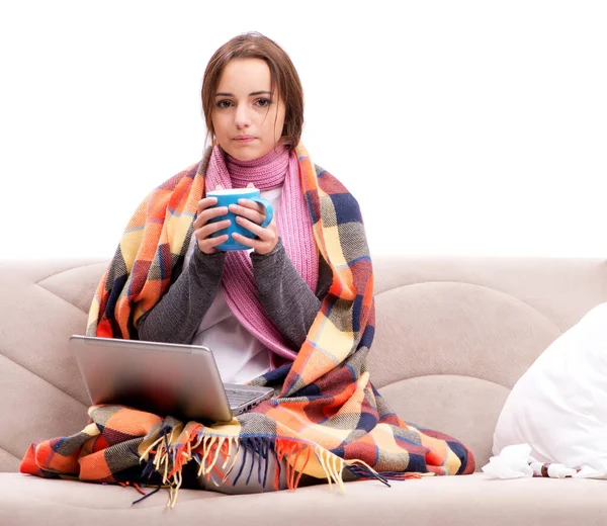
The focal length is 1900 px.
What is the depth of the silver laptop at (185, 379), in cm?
322.6
